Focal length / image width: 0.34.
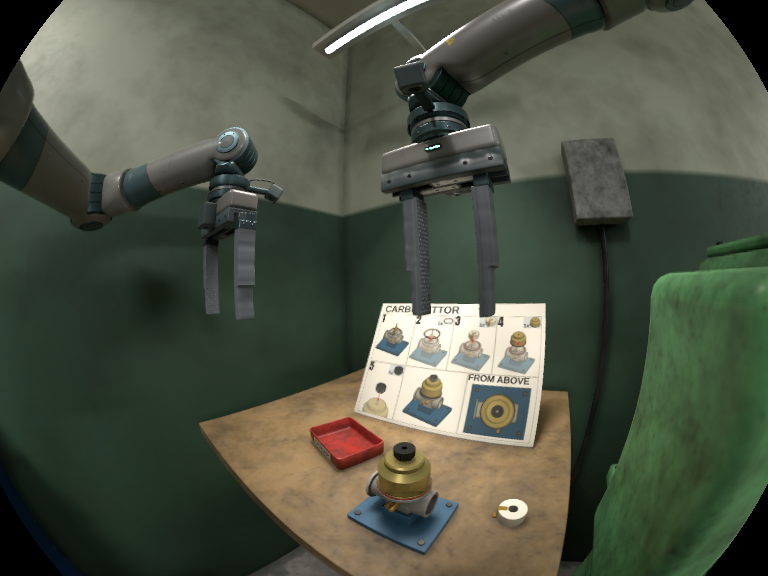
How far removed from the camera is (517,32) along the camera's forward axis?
0.452 feet

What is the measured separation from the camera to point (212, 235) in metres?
0.38

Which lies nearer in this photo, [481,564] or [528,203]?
[481,564]

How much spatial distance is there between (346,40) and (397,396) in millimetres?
977

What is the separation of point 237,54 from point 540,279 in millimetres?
1275

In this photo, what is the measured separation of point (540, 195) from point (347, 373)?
3.167ft

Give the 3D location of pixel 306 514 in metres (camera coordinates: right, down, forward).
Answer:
(-0.108, 0.316, 0.254)

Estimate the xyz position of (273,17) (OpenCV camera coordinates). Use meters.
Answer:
(-0.498, -1.218, 0.629)

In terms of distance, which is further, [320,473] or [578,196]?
[578,196]

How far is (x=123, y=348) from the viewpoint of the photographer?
1.284 feet

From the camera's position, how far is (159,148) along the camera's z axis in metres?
0.44

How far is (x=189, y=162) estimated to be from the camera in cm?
29.8

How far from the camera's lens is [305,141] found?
87.1 centimetres

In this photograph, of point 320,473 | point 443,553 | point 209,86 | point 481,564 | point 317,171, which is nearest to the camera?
point 481,564

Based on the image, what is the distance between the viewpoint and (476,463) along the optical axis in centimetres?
36.2

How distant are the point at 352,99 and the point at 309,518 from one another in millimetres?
1446

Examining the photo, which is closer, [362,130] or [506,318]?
[506,318]

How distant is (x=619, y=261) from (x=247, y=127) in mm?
1185

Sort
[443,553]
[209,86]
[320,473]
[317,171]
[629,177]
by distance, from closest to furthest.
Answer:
1. [443,553]
2. [320,473]
3. [629,177]
4. [209,86]
5. [317,171]

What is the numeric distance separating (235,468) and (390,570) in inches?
12.49

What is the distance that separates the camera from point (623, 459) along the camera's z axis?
0.19 metres

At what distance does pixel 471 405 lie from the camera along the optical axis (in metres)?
0.47

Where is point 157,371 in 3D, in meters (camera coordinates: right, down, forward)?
(-0.581, 0.214, 0.462)
